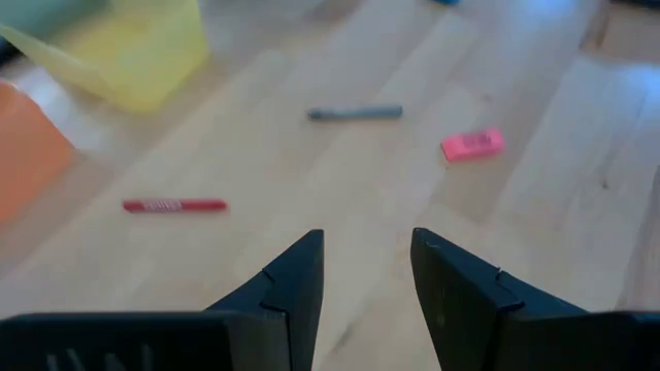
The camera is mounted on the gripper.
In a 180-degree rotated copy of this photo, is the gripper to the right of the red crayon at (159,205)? no
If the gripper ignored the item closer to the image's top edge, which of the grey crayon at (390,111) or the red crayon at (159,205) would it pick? the red crayon
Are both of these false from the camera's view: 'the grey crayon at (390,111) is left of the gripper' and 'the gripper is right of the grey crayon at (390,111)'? yes
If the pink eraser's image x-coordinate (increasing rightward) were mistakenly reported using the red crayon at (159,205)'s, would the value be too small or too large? too small
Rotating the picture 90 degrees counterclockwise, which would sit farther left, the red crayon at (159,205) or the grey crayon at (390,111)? the grey crayon
